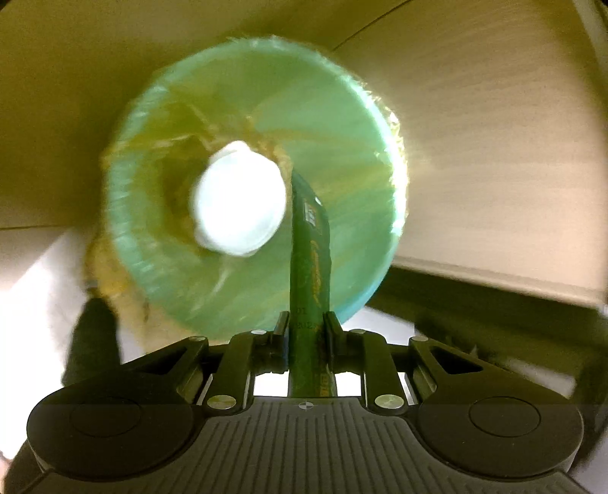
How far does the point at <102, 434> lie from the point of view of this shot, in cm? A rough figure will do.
It's about 4 cm away.
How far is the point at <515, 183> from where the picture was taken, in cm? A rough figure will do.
24 cm.
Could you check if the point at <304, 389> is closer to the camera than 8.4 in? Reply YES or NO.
YES
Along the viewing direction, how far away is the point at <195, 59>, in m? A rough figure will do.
Looks like 0.17 m.
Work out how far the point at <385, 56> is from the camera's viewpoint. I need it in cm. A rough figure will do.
That's 26 cm.
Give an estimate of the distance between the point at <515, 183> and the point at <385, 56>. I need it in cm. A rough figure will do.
My estimate is 20 cm.
